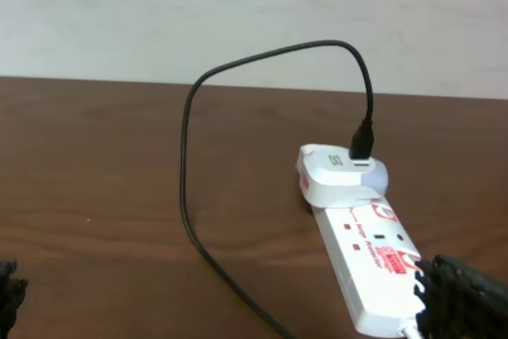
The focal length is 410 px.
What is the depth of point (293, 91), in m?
0.610
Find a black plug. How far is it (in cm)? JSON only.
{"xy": [363, 135], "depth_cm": 34.9}
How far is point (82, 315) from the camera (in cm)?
27.6
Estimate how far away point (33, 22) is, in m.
0.571
